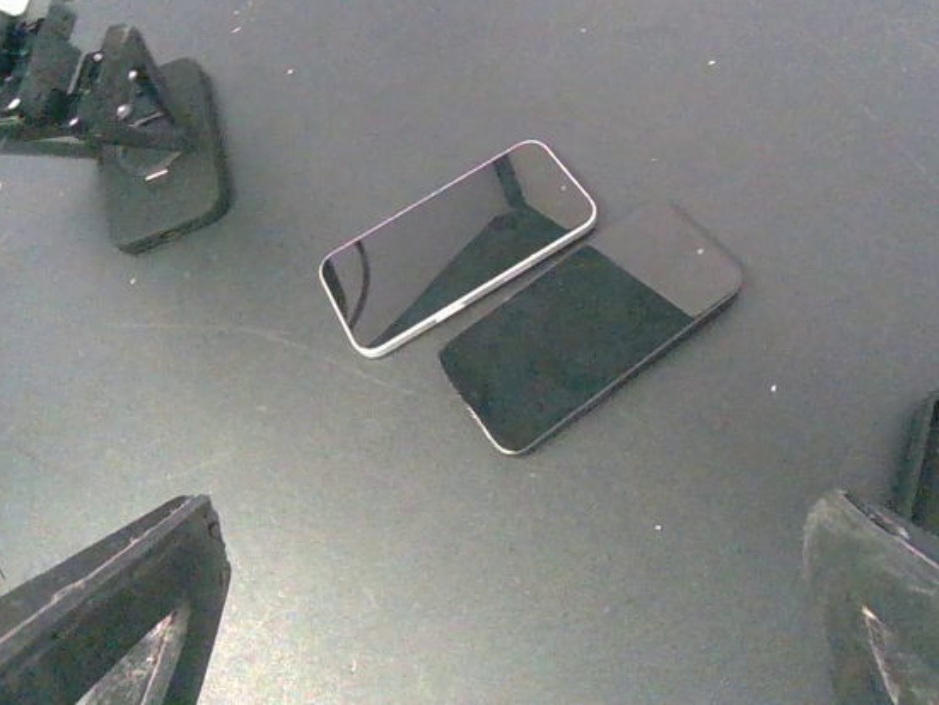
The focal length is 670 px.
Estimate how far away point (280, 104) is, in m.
0.45
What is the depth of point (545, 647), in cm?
27.1
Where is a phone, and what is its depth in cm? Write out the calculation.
Location: (629, 294)
Endpoints: (470, 410), (710, 237)
Span in the image = sqrt((710 - 470)^2 + (410 - 237)^2) = 296 px
Real span ≈ 14.8 cm
Depth = focal length * real span / span in the image = 670 * 14.8 / 296 = 33.5 cm
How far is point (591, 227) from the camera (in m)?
0.36
